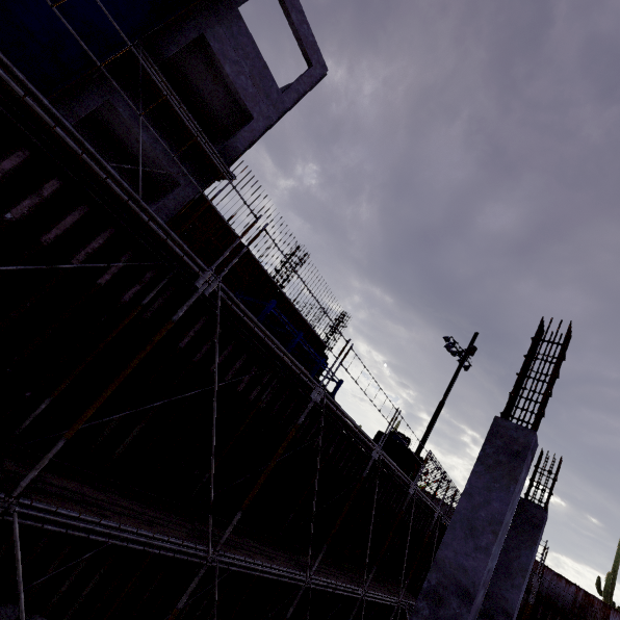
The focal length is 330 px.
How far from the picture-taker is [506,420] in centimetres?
548

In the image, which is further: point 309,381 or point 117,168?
point 117,168

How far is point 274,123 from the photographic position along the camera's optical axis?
13355mm

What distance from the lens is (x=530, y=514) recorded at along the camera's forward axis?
27.6 feet

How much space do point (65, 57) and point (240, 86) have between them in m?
5.99

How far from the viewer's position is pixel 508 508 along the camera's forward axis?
4.78 m

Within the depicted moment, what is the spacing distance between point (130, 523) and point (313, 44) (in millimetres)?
17039

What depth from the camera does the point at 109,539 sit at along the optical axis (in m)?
5.33

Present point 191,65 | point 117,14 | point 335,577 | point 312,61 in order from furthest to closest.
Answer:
point 312,61 > point 191,65 > point 335,577 > point 117,14

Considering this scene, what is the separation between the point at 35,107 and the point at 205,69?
1140 centimetres

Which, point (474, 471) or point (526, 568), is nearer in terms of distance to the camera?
point (474, 471)

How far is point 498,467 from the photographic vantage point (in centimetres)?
513

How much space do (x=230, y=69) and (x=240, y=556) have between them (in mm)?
14610

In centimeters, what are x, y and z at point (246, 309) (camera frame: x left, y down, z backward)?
(118, -2, -618)

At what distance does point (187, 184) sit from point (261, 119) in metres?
4.10

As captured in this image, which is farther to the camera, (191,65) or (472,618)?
(191,65)

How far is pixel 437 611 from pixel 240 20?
53.6ft

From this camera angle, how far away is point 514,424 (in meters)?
5.38

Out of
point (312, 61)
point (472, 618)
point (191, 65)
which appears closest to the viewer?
point (472, 618)

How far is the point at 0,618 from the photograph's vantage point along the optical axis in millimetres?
5370

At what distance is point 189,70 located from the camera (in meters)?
13.2

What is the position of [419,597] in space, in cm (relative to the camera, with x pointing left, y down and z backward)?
(-152, 397, -466)

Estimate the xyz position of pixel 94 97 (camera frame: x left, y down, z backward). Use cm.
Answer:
(602, -595, -925)
